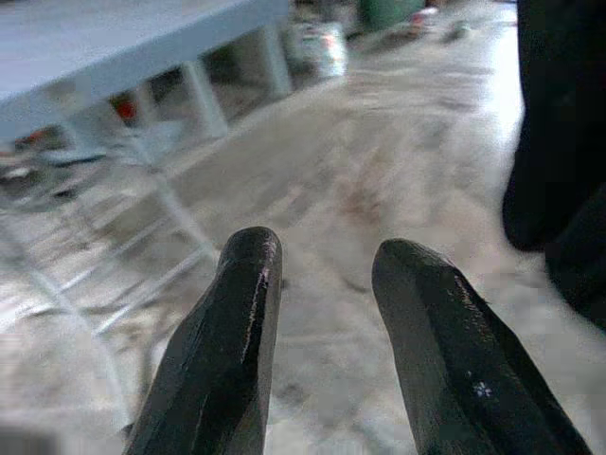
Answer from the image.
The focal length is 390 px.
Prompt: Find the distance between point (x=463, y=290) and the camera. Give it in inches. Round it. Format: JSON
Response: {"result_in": 3}

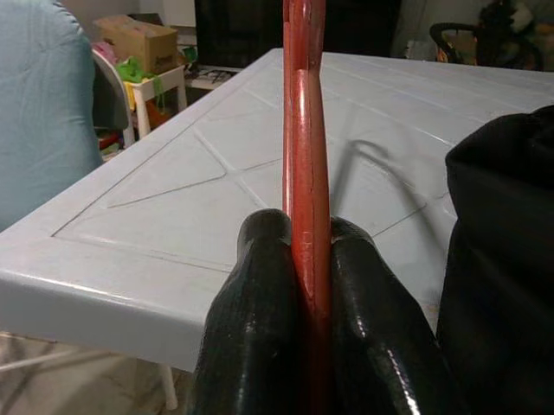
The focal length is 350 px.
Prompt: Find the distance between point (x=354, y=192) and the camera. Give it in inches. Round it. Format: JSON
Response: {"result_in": 10}

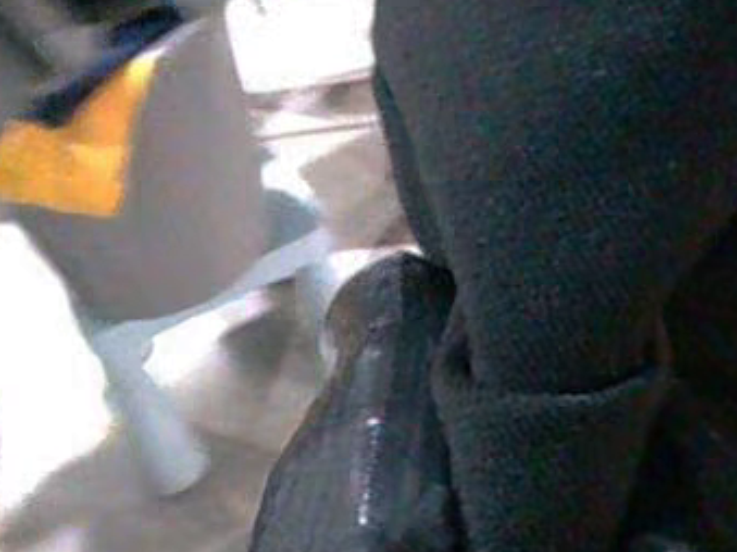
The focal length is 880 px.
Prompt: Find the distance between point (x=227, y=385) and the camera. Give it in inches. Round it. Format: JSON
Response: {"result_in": 42}

